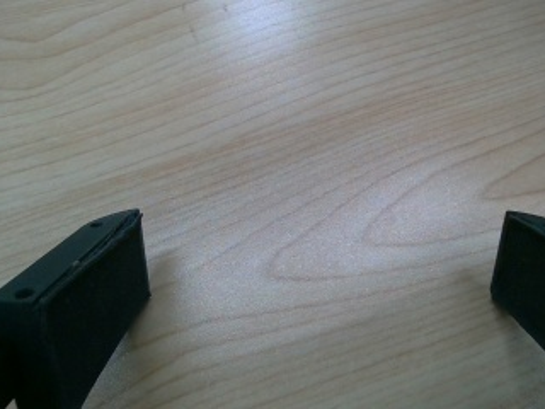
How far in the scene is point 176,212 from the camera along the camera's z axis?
109 millimetres

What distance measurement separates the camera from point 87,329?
0.210 feet

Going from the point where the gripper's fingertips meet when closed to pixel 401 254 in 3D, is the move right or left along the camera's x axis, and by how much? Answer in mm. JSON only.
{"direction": "right", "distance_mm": 22}

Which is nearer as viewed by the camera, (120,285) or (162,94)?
(120,285)

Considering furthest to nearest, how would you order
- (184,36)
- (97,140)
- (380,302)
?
1. (184,36)
2. (97,140)
3. (380,302)

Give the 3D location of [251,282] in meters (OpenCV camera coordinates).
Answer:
(-0.006, 0.021, 0.099)

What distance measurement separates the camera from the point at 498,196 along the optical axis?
0.107 metres

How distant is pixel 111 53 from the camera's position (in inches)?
5.47

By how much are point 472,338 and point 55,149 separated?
133 mm

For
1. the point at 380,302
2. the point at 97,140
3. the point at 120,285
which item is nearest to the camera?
the point at 120,285

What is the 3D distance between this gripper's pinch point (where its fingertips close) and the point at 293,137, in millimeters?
31

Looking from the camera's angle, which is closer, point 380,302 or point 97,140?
point 380,302

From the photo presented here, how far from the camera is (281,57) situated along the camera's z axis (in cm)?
13.6

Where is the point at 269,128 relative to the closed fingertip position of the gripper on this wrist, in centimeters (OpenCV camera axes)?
(-1.5, -3.2, 0.8)

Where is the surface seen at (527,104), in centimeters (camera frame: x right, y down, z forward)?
(8.7, -3.4, 12.2)

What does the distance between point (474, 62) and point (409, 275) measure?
0.286 feet

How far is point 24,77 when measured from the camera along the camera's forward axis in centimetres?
13.5

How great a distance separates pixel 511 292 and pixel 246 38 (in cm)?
12.0

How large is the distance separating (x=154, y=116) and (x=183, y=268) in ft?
0.179

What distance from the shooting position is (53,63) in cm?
13.7

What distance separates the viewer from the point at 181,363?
91 millimetres

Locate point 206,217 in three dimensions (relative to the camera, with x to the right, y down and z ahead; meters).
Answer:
(-0.019, 0.004, 0.108)

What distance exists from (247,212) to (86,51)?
0.300 ft

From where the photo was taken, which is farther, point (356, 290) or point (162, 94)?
point (162, 94)

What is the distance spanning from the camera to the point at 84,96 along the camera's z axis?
0.130 meters

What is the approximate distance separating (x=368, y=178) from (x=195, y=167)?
0.053m

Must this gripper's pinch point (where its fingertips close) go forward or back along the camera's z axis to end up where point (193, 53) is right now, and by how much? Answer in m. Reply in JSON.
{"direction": "forward", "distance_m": 0.024}
